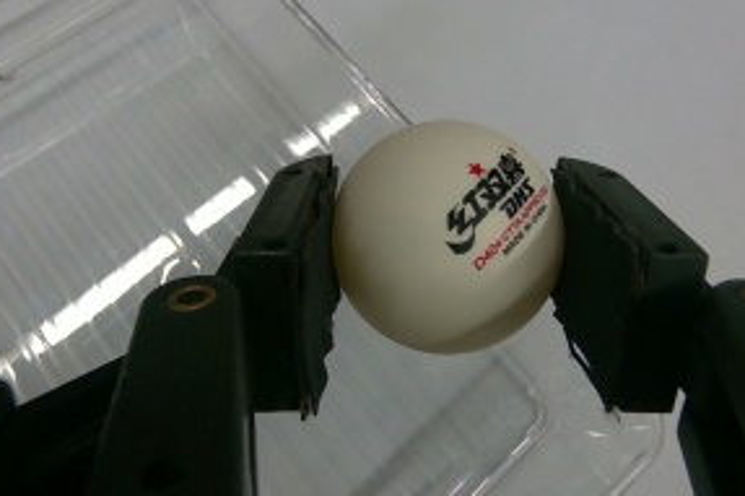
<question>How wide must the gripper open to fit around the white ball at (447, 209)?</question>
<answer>My estimate is 0.036 m.</answer>
